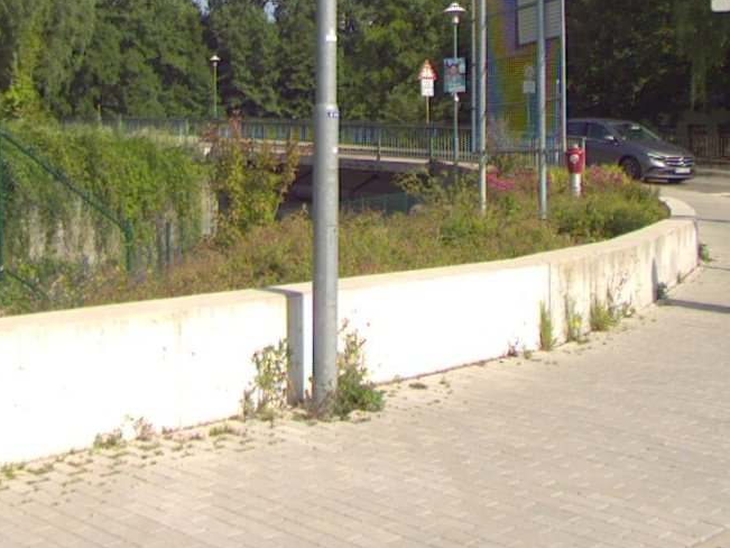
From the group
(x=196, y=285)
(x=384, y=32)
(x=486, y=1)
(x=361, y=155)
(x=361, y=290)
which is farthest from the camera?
(x=384, y=32)

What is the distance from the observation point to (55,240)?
1083 inches

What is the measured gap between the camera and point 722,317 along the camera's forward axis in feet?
30.6

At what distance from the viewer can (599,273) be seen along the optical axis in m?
8.68

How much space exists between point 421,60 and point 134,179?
87.7 ft

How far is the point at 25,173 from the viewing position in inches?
990

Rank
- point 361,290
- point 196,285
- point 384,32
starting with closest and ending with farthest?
point 361,290 → point 196,285 → point 384,32

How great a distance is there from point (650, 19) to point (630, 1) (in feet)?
9.49

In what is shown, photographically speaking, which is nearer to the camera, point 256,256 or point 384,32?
point 256,256

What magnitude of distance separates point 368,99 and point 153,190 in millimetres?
41084

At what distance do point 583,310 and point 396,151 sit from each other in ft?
79.5

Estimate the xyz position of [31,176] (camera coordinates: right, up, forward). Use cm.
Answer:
(-796, 217, 2570)

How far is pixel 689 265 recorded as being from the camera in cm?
1206

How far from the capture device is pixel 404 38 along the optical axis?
67.6 metres

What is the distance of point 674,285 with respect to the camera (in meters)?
10.8

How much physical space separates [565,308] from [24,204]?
2059cm

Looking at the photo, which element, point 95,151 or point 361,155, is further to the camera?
point 361,155

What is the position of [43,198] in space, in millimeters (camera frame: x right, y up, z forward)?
(-8004, 1756, 26856)

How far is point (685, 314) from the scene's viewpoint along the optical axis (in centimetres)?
938

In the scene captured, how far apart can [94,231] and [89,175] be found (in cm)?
159

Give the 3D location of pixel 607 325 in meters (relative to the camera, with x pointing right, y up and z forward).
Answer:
(1.74, -0.34, 8.68)

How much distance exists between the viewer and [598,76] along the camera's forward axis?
46.4 metres

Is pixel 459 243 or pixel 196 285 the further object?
pixel 459 243
